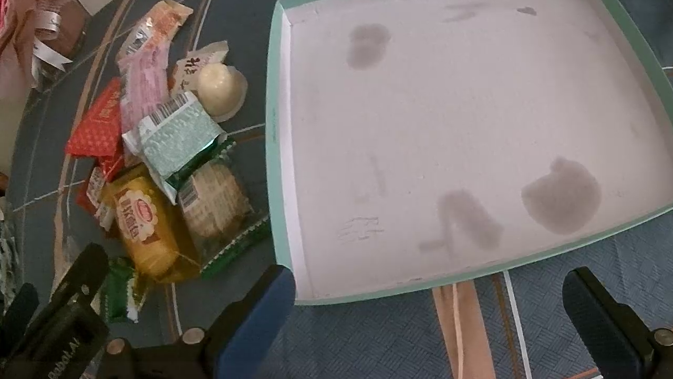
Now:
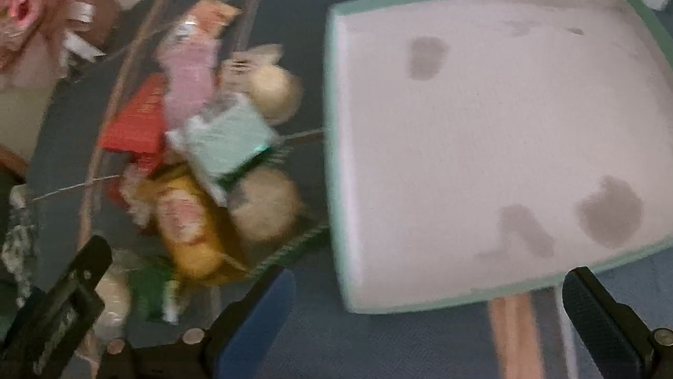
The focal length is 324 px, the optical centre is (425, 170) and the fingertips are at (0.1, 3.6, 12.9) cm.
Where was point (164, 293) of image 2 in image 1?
[126, 292]
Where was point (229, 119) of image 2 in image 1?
[178, 119]
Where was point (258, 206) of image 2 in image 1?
[205, 202]
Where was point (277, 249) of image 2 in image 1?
[226, 244]
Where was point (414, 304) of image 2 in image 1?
[356, 294]
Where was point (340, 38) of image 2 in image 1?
[284, 31]
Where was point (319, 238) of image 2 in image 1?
[261, 231]
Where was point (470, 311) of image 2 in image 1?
[411, 300]
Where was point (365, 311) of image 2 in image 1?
[308, 303]
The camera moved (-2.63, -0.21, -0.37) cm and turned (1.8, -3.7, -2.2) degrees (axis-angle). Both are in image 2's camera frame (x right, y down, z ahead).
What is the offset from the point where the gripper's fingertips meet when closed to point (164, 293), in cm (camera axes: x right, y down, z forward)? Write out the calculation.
Same point in image 1: (126, 292)
Lens distortion: too large to triangulate
Depth by eye ≈ 16.5 cm
Right of the camera ≈ -19.0 cm
Down from the camera ≈ 8.9 cm
Offset = (right, down, depth) - fingertips = (-19.0, 8.9, 16.5) - (0.1, 3.6, 12.9) = (-19.1, 5.3, 3.6) cm
Is that point where the fingertips would close? no
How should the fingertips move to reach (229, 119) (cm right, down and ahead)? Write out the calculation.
Same point in image 1: (178, 119)
Lens distortion: too large to triangulate
Depth by eye ≈ 19.9 cm
Right of the camera ≈ -14.0 cm
Down from the camera ≈ -3.7 cm
Offset = (right, down, depth) - fingertips = (-14.0, -3.7, 19.9) - (0.1, 3.6, 12.9) = (-14.1, -7.3, 7.0) cm
Is that point where the fingertips would close? no
